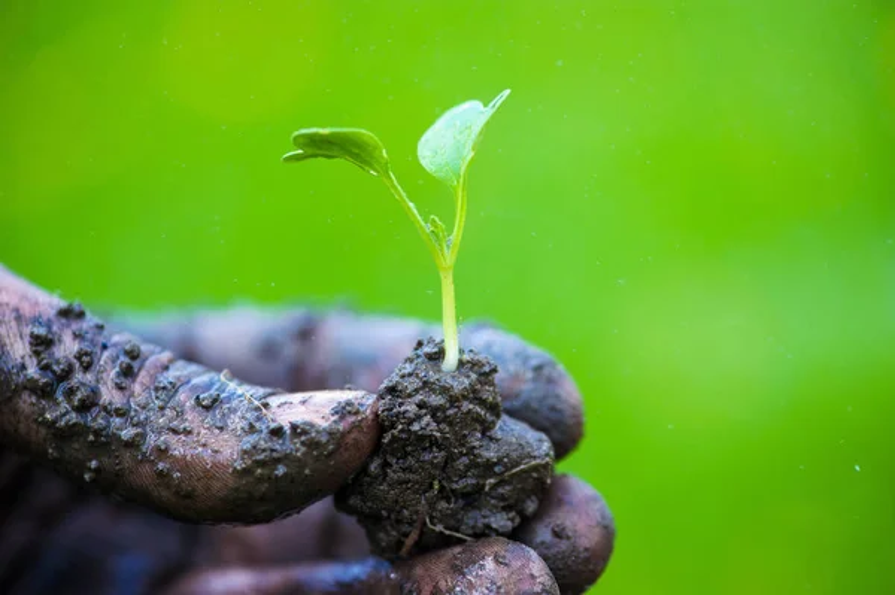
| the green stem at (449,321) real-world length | 1.7 centimeters |
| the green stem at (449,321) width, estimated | 0.2 centimeters |
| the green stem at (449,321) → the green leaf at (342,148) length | 3.4 centimeters |
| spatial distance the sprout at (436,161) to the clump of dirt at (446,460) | 5.1 centimeters |
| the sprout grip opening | 3.8 centimeters |
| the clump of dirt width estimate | 3.7 centimeters |
